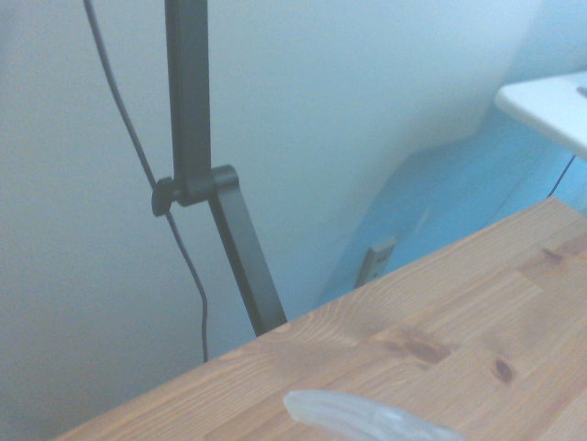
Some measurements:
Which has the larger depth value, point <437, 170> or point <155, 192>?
point <437, 170>
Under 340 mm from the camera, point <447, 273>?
no
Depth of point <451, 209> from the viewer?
approximately 1195 mm
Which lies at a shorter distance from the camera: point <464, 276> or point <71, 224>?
point <464, 276>
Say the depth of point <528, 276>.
approximately 521 mm
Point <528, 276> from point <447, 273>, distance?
approximately 87 mm
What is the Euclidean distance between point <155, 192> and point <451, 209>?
approximately 877 mm
